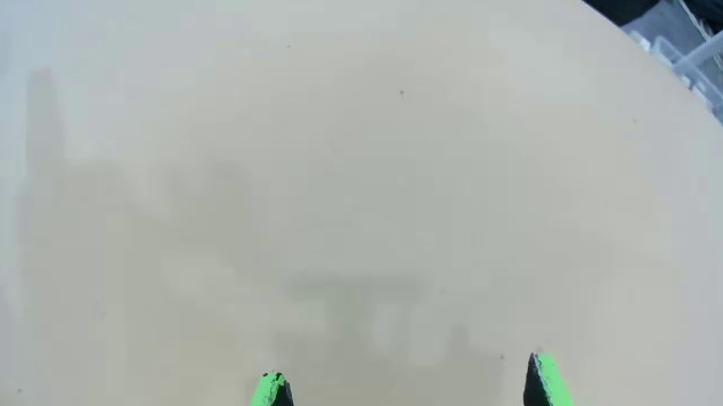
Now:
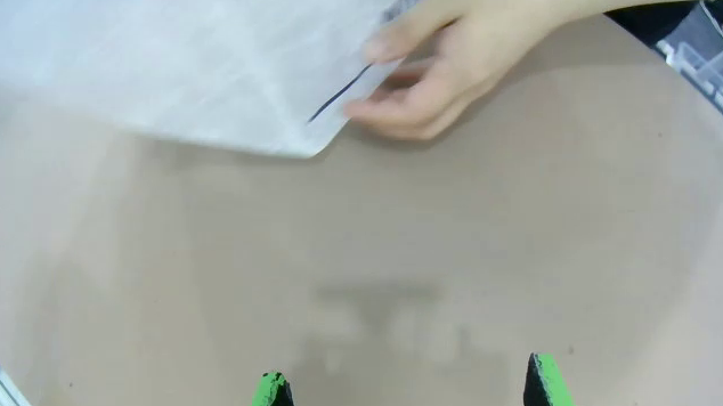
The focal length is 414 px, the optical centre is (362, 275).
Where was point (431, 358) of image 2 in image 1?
[415, 355]
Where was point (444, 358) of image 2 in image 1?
[429, 355]
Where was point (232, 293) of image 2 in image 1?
[195, 286]
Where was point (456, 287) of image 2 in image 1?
[441, 278]
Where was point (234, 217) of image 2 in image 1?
[198, 202]
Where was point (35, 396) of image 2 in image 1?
out of view
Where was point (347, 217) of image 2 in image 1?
[322, 201]
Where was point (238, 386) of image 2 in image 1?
[204, 388]
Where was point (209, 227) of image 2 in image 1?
[170, 213]
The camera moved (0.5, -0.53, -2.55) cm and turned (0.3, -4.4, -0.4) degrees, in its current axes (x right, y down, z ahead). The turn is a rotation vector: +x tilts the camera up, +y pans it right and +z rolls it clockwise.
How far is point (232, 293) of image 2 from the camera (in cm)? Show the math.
Same point in image 1: (195, 286)
Lens distortion: too large to triangulate
Depth ≈ 27.3 cm
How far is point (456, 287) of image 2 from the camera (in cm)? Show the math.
Same point in image 1: (441, 278)
Lens distortion: small
Without the rotation = (441, 278) rotated by (-0.3, 4.4, 0.4) degrees = (474, 281)
Disparity in x = 474 - 456 = 18 px
Pixels from centre = 474 - 362 = 112 px
Depth = (focal length · move right - pixels from centre · move ahead) / disparity = (414 · 0.5 - 112 · (-2.55)) / 18 = (207 - (-285.6)) / 18 = 492.6 / 18 = 27.4 cm
